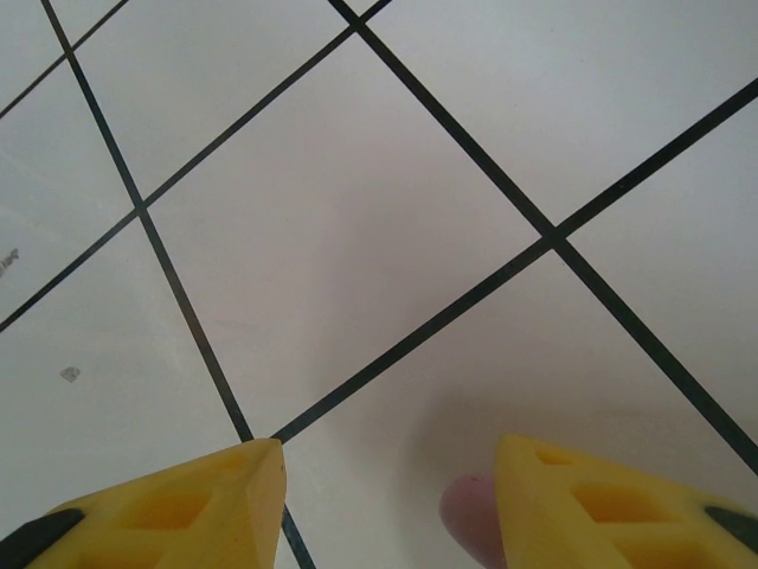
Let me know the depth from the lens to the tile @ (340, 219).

0.140 m.

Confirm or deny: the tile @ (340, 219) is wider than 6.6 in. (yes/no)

No.

